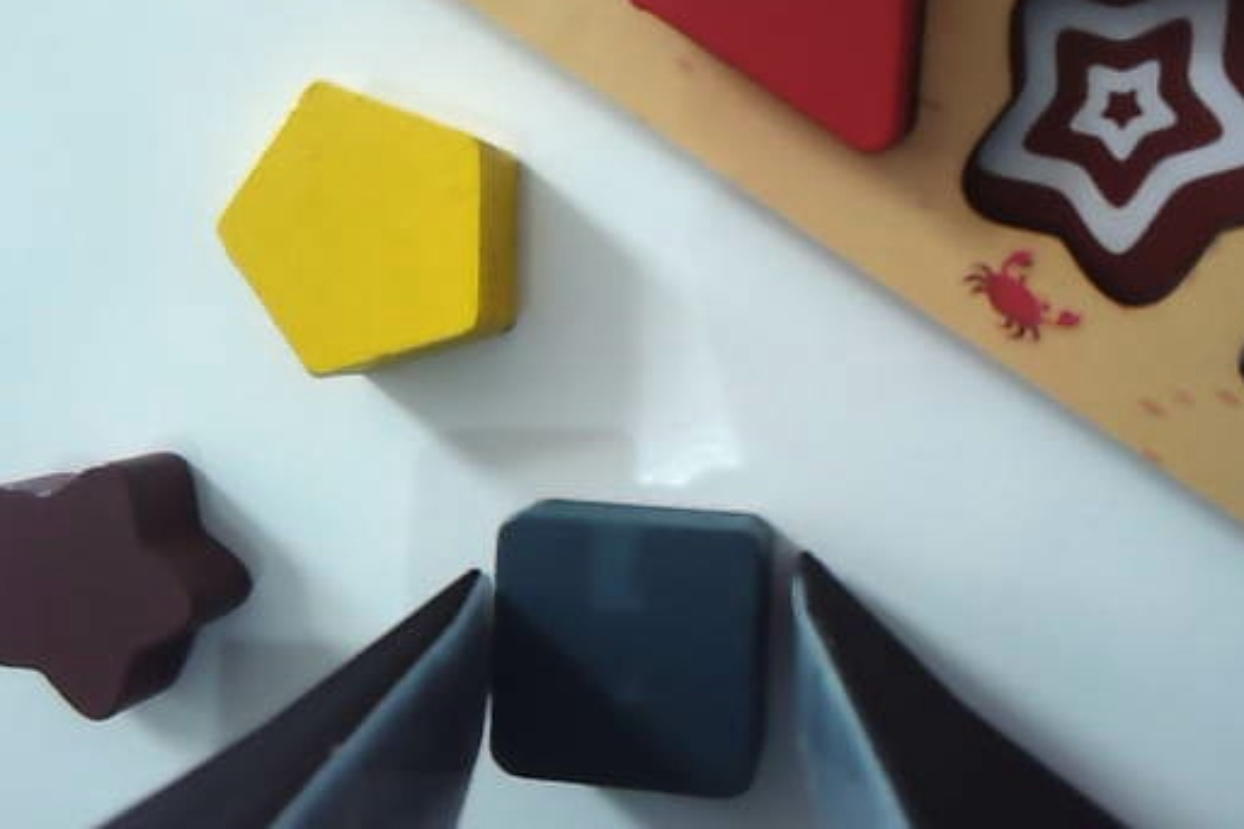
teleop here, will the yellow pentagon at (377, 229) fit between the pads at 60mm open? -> Yes
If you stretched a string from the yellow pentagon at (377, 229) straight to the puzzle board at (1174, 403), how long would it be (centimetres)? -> 9cm
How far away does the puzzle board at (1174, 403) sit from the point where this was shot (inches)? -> 5in
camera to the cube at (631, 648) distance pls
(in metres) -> 0.12m
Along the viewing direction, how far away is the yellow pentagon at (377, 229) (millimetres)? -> 130mm
